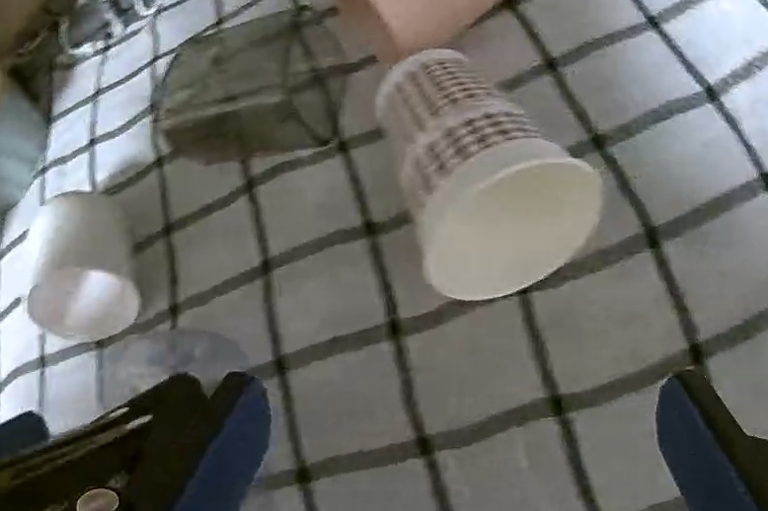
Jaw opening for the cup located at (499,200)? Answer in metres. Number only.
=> 0.058
